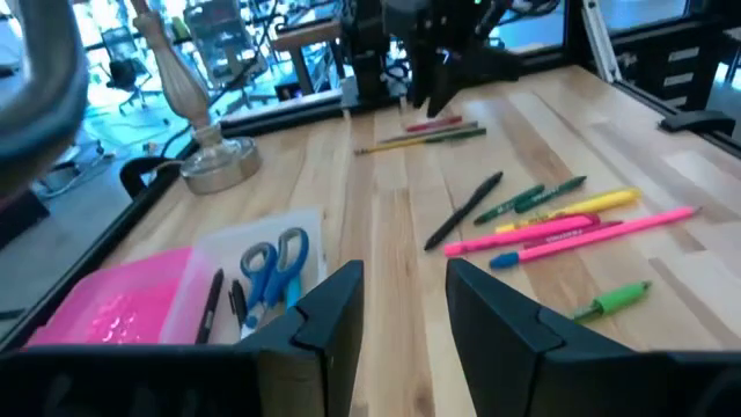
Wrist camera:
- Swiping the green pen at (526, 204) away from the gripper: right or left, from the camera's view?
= right
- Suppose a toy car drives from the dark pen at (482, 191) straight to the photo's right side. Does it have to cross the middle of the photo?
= no
